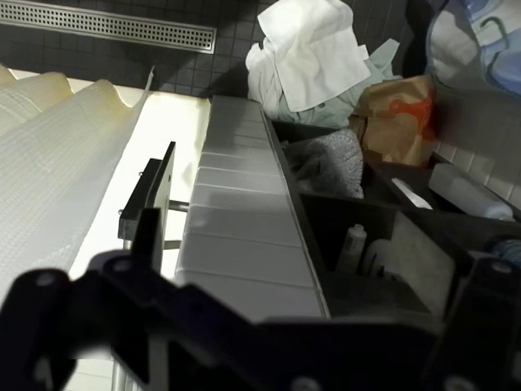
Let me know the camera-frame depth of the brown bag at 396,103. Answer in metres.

about 1.011 metres

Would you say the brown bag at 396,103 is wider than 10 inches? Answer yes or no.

no

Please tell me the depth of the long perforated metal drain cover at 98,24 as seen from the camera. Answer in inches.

about 50.3 inches

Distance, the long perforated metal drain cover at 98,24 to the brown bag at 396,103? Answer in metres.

about 0.855 metres

